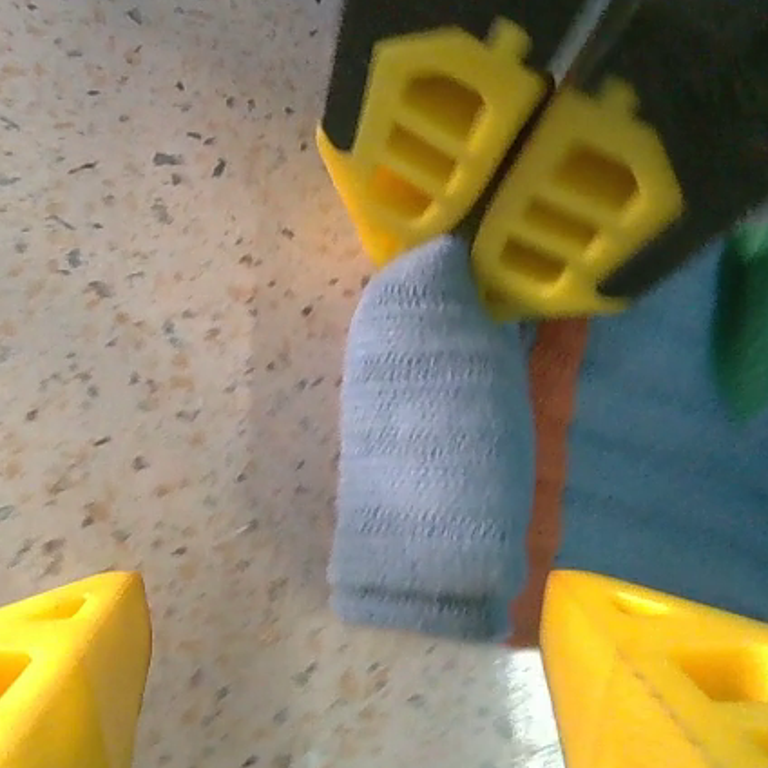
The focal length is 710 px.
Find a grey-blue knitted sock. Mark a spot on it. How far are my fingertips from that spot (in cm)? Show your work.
Where the fingertips would meet: pixel (346, 609), depth: about 9.3 cm
Grey-blue knitted sock: pixel (435, 491), depth: about 10.7 cm
Ahead = object depth - fingertip depth = 10.7 - 9.3 = 1.4 cm
Right of the fingertips: about 1.4 cm
Down from the fingertips: about -1.3 cm
Distance = sqrt(ahead^2 + right^2 + down^2) = sqrt(1.4^2 + 1.4^2 + (-1.3)^2) = 2.4 cm
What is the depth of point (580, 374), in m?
0.14
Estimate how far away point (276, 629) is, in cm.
12.9
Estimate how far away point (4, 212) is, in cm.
13.1
